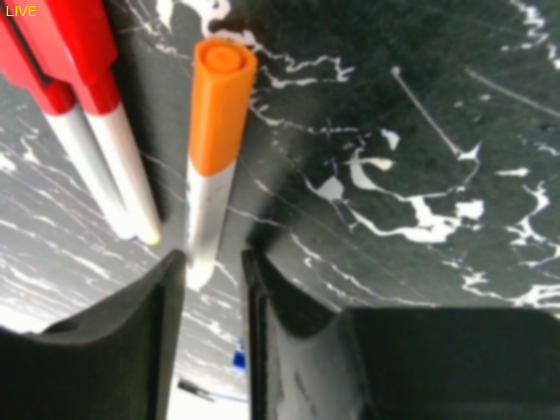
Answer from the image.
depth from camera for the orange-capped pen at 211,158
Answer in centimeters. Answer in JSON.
{"result_cm": 8.8}
